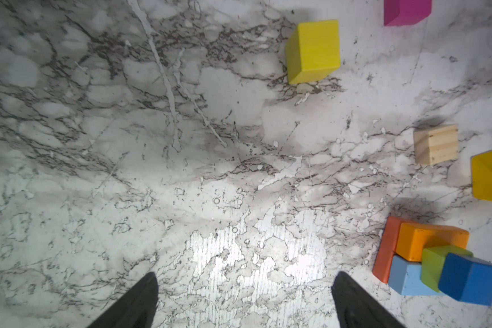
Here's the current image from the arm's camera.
(1) If the picture were flipped upside down, would the tan cube at pixel <436, 142> be below the magenta cube at pixel <404, 11>?
Solution: no
(2) Suppose the gripper picks items starting from the bottom of the frame and working up. Which of the green cube at pixel <434, 254> or the magenta cube at pixel <404, 11> does it pick second?
Solution: the magenta cube
(3) Sweeping a ruler's edge top-to-bottom across the picture, which object does it meet first, the green cube at pixel <434, 254> or the yellow-green cube at pixel <313, 54>?
Solution: the yellow-green cube
(4) Relative to the green cube at pixel <434, 254>, is the camera's pointing error a rightward one?
Solution: no
(5) If the image is read out row by row starting from the top, is the yellow-green cube at pixel <313, 54> reached before the tan cube at pixel <436, 142>?
Solution: yes
